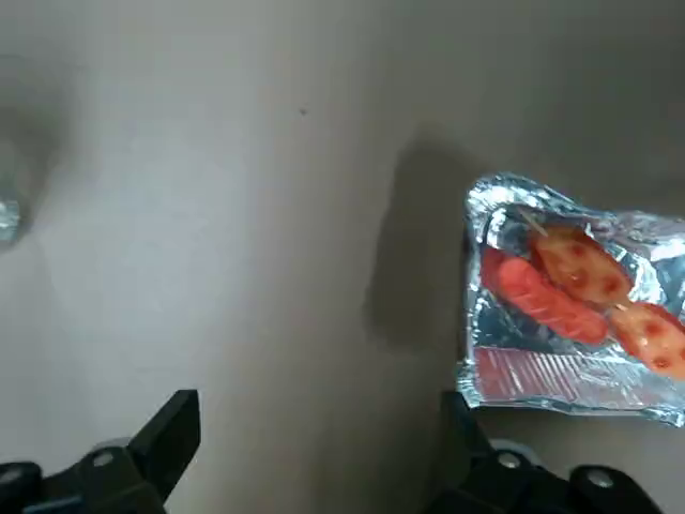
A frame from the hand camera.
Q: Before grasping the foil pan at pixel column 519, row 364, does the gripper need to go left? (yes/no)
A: No
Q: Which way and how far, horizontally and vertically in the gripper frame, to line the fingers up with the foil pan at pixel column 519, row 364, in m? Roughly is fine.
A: right 0.14, down 0.05
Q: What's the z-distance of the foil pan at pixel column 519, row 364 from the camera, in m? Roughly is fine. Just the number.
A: 0.32
